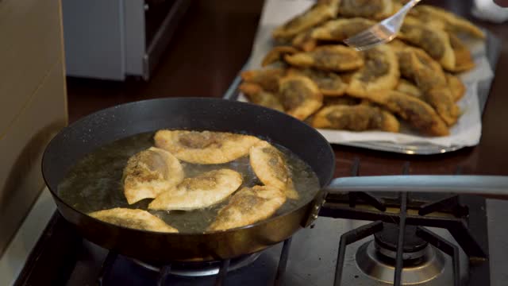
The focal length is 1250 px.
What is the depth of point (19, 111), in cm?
116.9
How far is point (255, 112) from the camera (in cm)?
127.6
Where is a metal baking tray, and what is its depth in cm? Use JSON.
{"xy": [413, 148], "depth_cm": 155.5}
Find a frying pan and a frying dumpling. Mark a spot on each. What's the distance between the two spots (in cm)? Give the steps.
Frying pan: at (187, 119), depth ≈ 129.4 cm
Frying dumpling: at (205, 145), depth ≈ 125.6 cm
Offset in the image plane ≈ 3.3 cm
Depth offset = 129.4 - 125.6 = 3.8 cm
Straight-line distance = √(offset in the image plane² + depth offset²) = √(3.3² + 3.8²) = 5.0 cm
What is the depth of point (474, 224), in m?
1.25
